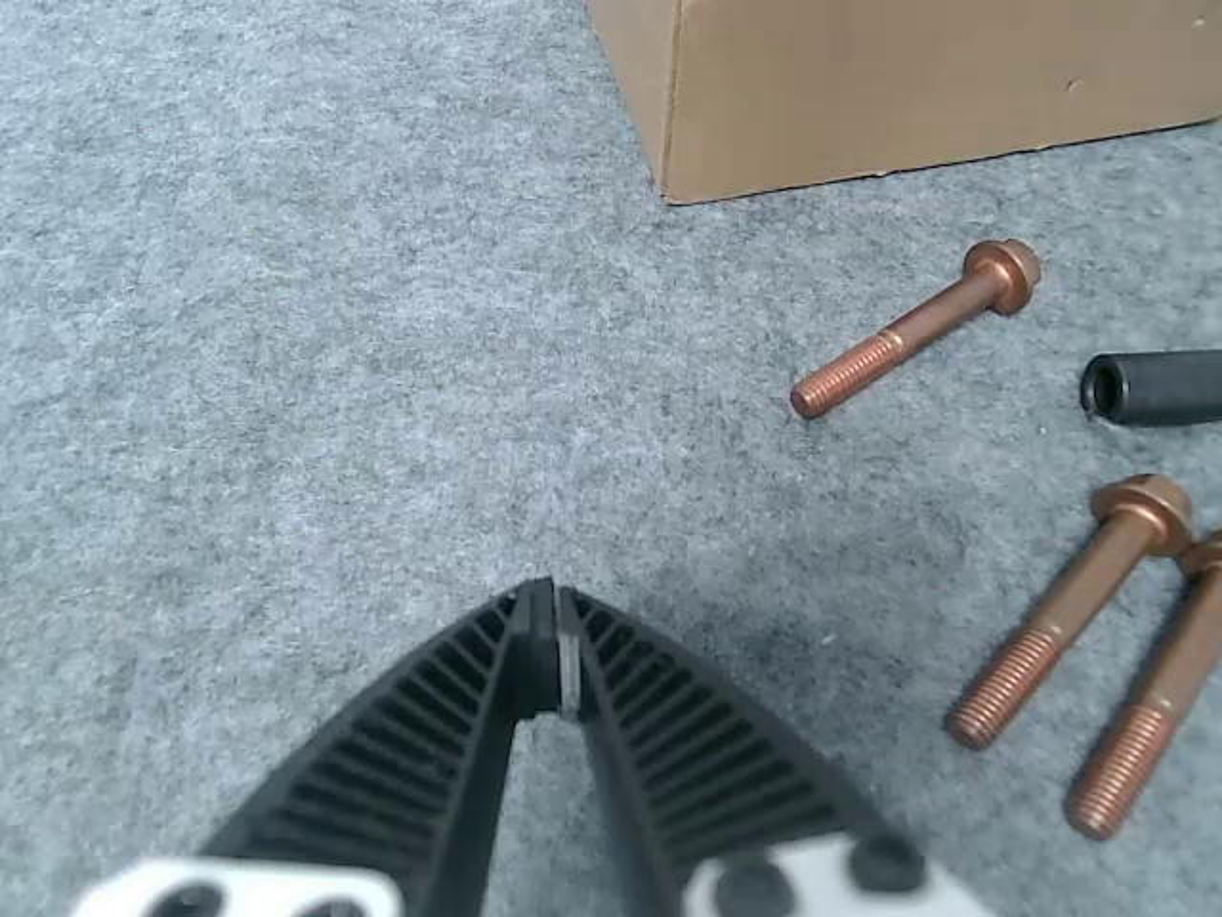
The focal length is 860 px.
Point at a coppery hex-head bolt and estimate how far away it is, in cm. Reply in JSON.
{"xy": [999, 281], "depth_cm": 22.2}
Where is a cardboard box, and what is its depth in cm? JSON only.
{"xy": [753, 94], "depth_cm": 22.1}
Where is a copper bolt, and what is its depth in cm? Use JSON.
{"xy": [1117, 772], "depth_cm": 16.5}
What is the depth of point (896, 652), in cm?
18.4
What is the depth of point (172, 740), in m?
0.172
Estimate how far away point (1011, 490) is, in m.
0.205
